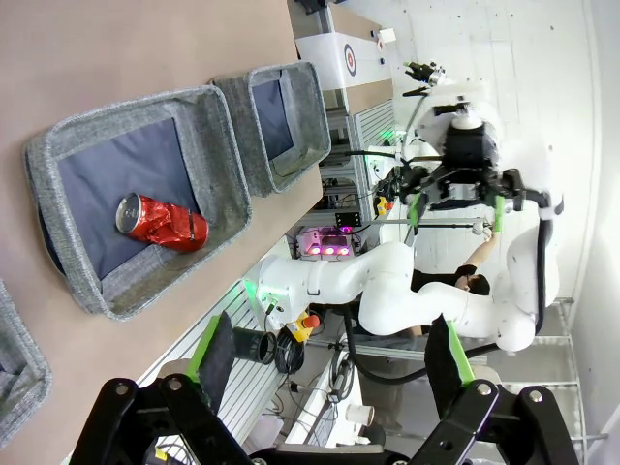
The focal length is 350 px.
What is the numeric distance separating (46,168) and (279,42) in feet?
2.223

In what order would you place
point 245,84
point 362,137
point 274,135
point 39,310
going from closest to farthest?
point 39,310 < point 245,84 < point 274,135 < point 362,137

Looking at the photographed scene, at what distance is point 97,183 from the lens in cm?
42.4

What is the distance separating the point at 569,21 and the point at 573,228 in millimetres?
1771

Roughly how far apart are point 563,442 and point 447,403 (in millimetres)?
46

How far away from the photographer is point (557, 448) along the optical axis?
0.066 metres

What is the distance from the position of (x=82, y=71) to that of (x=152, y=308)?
37.8cm

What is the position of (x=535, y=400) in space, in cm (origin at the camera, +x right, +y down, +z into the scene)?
(7.4, 5.1, 8.7)

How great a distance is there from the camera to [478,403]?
0.090 metres

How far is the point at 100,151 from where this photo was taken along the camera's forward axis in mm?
424

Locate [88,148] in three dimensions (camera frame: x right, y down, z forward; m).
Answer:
(-0.292, -0.124, 0.405)

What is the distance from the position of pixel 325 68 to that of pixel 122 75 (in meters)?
1.161

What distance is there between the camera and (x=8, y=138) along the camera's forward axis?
11.45 inches

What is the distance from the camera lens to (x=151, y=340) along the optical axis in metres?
0.509

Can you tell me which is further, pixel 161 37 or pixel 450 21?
pixel 450 21

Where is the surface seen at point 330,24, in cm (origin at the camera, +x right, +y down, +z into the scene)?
(11.8, -94.1, 133.8)

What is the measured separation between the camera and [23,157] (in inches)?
12.27

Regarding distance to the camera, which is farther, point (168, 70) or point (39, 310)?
point (168, 70)

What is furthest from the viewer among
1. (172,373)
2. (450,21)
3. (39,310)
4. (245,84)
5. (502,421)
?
(450,21)

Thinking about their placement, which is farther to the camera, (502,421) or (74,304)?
(74,304)

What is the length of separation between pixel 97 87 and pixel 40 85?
10.0cm

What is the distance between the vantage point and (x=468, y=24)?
2102 millimetres

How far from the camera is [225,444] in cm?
7.8
